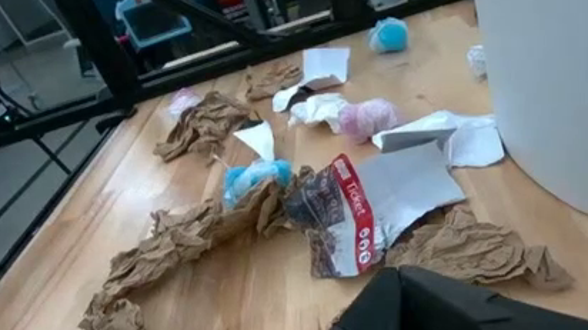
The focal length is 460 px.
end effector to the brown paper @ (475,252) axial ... 13.6 cm
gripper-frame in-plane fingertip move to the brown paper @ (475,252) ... 5.8 cm to the right, 5.9 cm down
